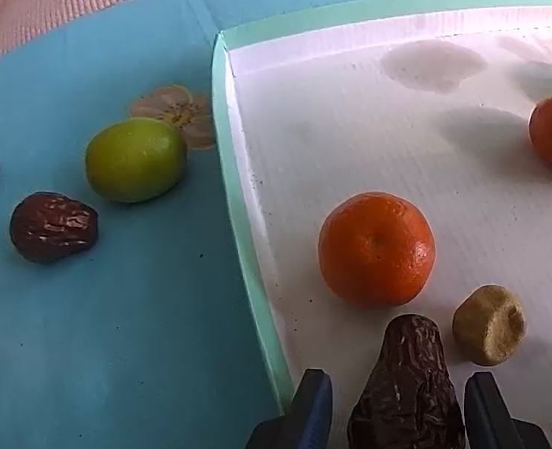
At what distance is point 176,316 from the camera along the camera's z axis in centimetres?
17.4

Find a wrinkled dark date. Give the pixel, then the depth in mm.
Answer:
(409, 422), 104 mm

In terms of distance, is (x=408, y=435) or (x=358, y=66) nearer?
(x=408, y=435)

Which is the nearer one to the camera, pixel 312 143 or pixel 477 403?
pixel 477 403

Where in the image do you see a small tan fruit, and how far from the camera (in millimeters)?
(490, 323), 126 millimeters

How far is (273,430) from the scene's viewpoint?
95 mm

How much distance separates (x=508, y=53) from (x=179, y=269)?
0.218 metres

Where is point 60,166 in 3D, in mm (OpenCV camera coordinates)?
(-128, -35, 244)

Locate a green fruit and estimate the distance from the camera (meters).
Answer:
(134,160), 0.197 meters

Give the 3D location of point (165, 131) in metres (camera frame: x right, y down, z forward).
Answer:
(-0.053, -0.043, 0.205)

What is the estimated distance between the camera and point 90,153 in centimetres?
20.3

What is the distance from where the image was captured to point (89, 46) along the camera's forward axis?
32.0 centimetres

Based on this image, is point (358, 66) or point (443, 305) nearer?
point (443, 305)

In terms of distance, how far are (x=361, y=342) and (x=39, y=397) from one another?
5.36 inches

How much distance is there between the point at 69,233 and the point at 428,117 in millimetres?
177

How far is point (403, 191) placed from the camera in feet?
0.608

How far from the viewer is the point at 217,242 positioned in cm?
19.0

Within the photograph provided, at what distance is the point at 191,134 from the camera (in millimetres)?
237

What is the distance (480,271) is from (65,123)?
25.6 centimetres

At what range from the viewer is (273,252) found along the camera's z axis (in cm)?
18.0
